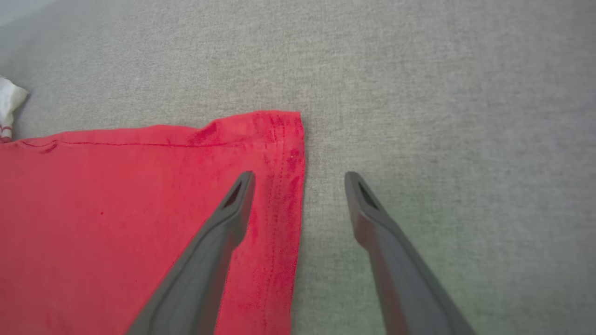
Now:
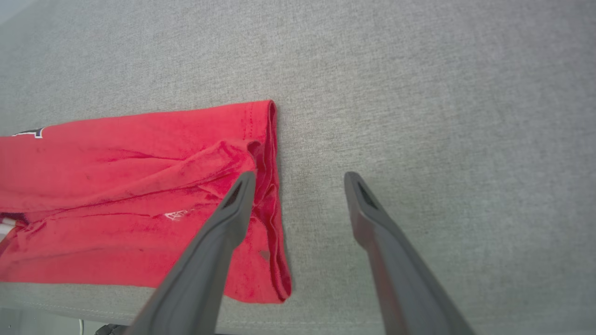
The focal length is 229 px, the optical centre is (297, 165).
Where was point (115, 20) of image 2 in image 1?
[95, 100]
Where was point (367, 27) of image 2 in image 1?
[445, 246]
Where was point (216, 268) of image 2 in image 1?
on the gripper
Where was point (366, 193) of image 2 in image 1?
on the gripper
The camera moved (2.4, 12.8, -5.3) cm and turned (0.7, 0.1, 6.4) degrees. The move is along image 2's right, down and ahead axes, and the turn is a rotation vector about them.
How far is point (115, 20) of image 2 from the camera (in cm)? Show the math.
In image 1: (95, 100)
Lens distortion: too large to triangulate
Depth by eye ≈ 24.2 cm
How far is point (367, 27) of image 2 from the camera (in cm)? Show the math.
In image 1: (445, 246)
Lens distortion: small
With the camera's turn undone = (445, 246) rotated by (-0.7, -0.1, -6.4) degrees = (453, 232)
Parallax in y = 232 - 27 = 205 px
Pixels from centre = 232 - 165 = 67 px
Depth = (focal length * move down - pixels from centre * move ahead) / parallax = (229 * 12.8 - 67 * (-5.3)) / 205 = (2931.2 - (-355.1)) / 205 = 3286.3 / 205 = 16.0 cm
